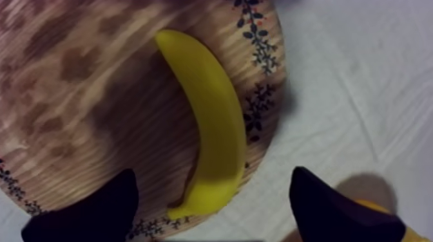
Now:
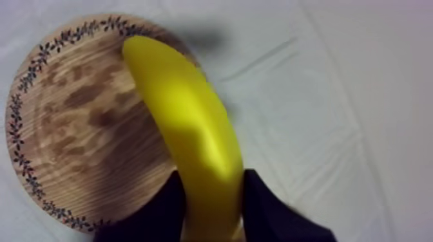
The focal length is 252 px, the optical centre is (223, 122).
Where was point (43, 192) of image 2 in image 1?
[22, 190]
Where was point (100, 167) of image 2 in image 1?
[91, 146]
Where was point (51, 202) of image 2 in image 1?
[35, 202]
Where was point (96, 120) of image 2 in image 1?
[74, 71]
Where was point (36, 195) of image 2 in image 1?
[14, 194]
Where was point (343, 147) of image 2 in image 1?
out of view
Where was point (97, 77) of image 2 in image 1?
[67, 2]
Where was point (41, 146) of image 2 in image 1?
[5, 126]
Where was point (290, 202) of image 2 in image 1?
[378, 171]
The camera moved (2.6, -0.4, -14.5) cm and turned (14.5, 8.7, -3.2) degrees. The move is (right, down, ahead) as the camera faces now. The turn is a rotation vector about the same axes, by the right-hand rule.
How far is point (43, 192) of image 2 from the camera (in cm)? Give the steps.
In image 1: (22, 190)
Lens distortion: too large to triangulate
Depth by eye ≈ 27.1 cm
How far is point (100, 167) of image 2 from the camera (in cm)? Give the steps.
In image 1: (91, 146)
Lens distortion: too large to triangulate
Depth by eye ≈ 30.1 cm
